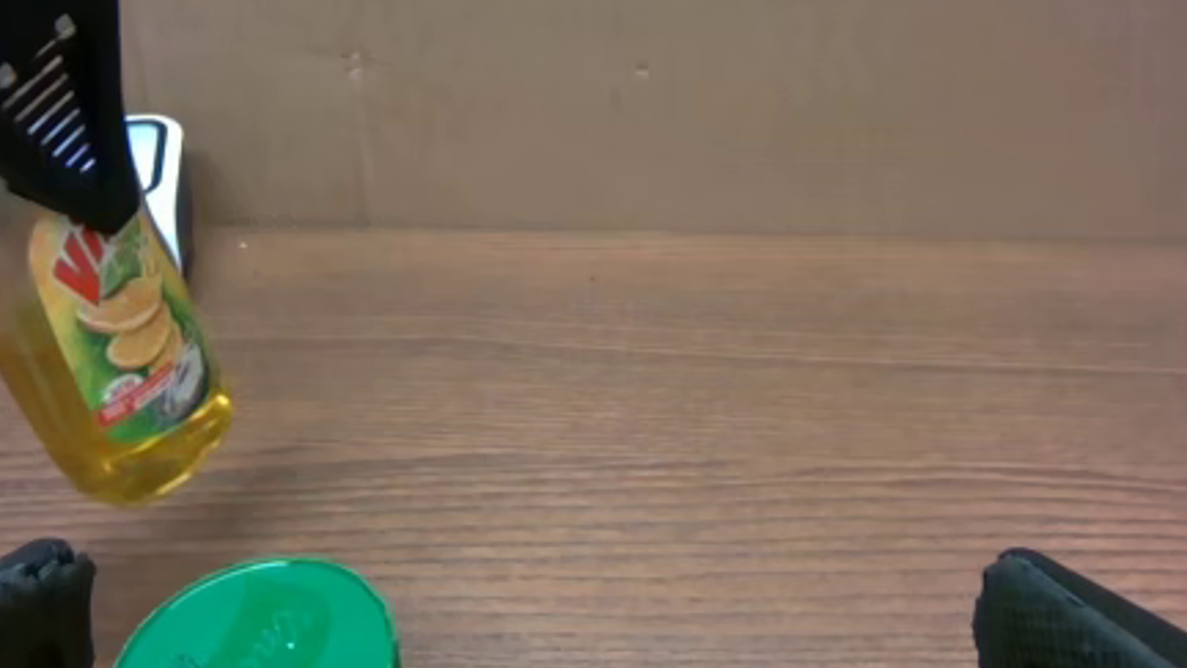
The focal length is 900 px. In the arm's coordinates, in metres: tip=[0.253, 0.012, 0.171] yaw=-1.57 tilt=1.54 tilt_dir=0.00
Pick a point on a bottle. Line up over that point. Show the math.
Bottle: pixel (122, 366)
Spot straight below the gripper: below the image
Gap right in the image ≈ -0.132 m
Gap up in the image ≈ 0.155 m
Image right, in the arm's axes = (cos(yaw), sin(yaw)) = (cos(-1.57), sin(-1.57)) = (0.001, -1.000)
Image up, in the arm's axes = (-sin(yaw), cos(yaw)) = (1.000, 0.001)
Move = gap right × image right + gap up × image up = -0.132 × (0.001, -1.000) + 0.155 × (1.000, 0.001) = (0.155, 0.132) m
Target = tip + move = (0.253, 0.012) + (0.155, 0.132) = (0.408, 0.144) m
Distance to move = √(0.155² + 0.132²) = 0.204 m
Lined up before moving (within 0.02 m)? 0.204 ≥ 0.02, so no
